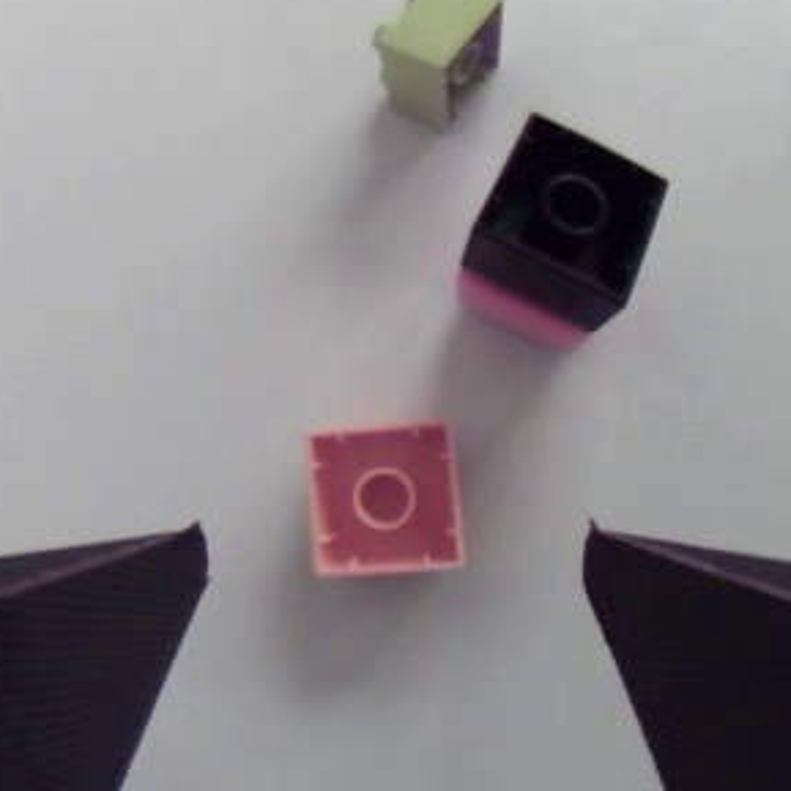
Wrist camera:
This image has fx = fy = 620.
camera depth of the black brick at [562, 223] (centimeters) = 11.1
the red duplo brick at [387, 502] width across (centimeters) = 3.3
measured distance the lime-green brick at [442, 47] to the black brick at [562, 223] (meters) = 0.060
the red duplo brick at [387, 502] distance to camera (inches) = 5.2
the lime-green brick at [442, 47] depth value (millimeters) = 135
